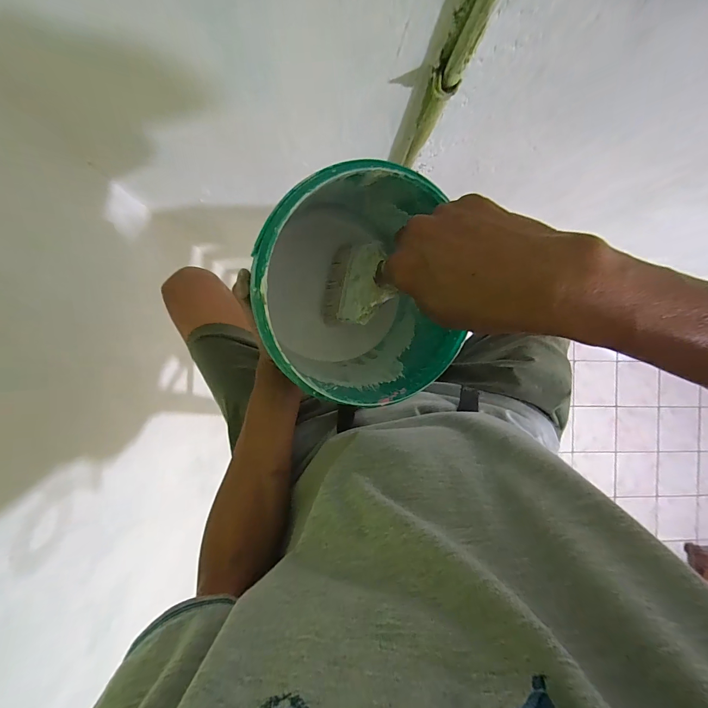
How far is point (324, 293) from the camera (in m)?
0.23
